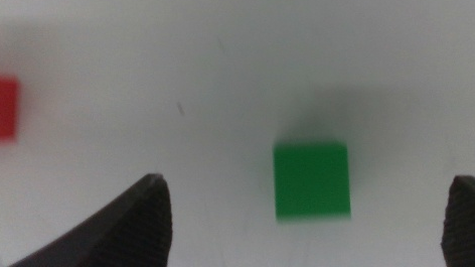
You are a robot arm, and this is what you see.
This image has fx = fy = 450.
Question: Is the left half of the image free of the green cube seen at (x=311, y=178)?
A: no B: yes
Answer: B: yes

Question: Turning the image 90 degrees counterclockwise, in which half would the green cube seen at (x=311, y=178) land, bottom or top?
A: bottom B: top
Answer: B: top

